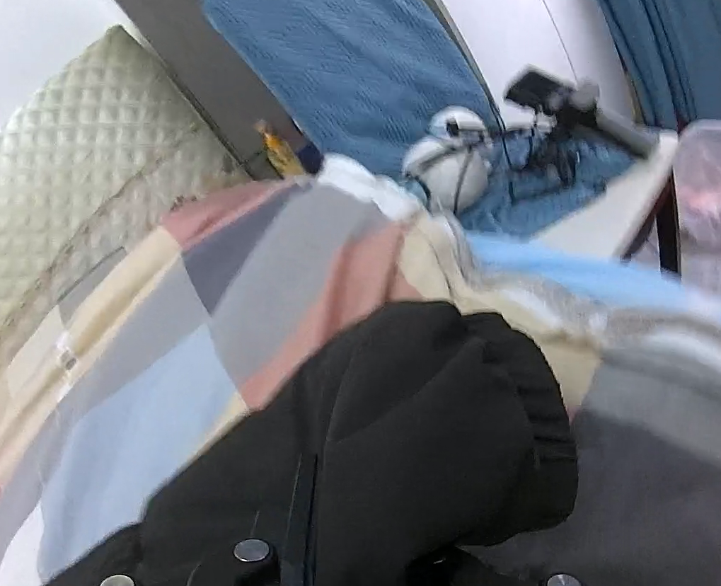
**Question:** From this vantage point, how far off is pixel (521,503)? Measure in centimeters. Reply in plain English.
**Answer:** The distance from the camera to pixel (521,503) is 9.7 centimeters.

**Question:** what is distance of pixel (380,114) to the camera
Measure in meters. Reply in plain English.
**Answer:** Pixel (380,114) sits 0.640 meters from the camera.

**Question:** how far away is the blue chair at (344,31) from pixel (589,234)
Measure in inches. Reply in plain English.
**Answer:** The Euclidean distance from pixel (589,234) to the blue chair at (344,31) measures 17.7 inches.

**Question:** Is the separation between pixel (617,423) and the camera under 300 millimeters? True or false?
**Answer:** True.

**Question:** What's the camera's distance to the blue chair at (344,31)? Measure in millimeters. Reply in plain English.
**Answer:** Looking through the camera, the blue chair at (344,31) is about 582 millimeters away.

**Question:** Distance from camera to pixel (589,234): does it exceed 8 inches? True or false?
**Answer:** True.

